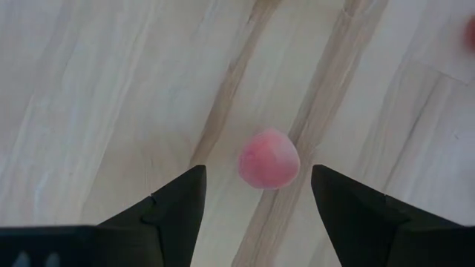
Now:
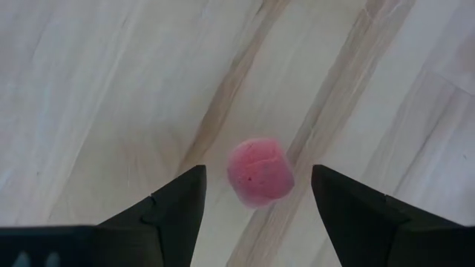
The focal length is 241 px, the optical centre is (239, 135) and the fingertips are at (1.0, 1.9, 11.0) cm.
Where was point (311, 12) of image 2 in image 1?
[297, 15]
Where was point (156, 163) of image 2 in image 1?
[169, 162]
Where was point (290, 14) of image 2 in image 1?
[277, 20]
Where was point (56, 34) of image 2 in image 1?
[80, 56]
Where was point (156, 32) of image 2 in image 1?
[162, 45]
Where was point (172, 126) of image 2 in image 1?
[180, 128]
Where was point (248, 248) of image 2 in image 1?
[256, 234]
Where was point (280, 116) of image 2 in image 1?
[275, 110]
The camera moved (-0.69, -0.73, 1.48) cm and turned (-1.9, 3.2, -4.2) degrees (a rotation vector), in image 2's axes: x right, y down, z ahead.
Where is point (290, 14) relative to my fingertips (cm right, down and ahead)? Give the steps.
In image 1: (277, 20)
Lens distortion: small
Corrected for the turn = (277, 20) rotated by (1.9, -3.2, 4.2) degrees = (272, 14)
Parallax in x = 272 − 290 = -18 px
Pixels from centre = 272 − 239 = 33 px
Depth = (focal length × move right − pixels from centre × move ahead) / parallax = (241 × (-0.69) − 33 × 1.48) / (-18) = (-166.29 − 48.84) / (-18) = -215.13 / (-18) = 12.0 cm
Right of the camera = (x − centre x) × depth / focal length = (290 − 239) × 12.0 / 241 = 2.5 cm
Down from the camera = (y − centre y) × depth / focal length = (14 − 135) × 12.0 / 241 = -6.0 cm
Offset = (right, down, depth) − fingertips = (2.5, -6.0, 12.0) − (1.0, 1.9, 11.0) = (1.5, -7.9, 1.0) cm
Is that point where the fingertips would close? no
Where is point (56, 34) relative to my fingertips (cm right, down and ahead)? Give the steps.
In image 1: (80, 56)
Lens distortion: small
Corrected for the turn = (80, 56) rotated by (1.9, -3.2, 4.2) degrees = (65, 31)
Parallax in x = 65 − 56 = 9 px, too small to triangulate
Depth ≈ 10.8 cm
Right of the camera = (x − centre x) × depth / focal length = (56 − 239) × 10.8 / 241 = -8.2 cm
Down from the camera = (y − centre y) × depth / focal length = (34 − 135) × 10.8 / 241 = -4.5 cm
Offset = (right, down, depth) − fingertips = (-8.2, -4.5, 10.8) − (1.0, 1.9, 11.0) = (-9.2, -6.4, -0.2) cm
Is that point where the fingertips would close? no
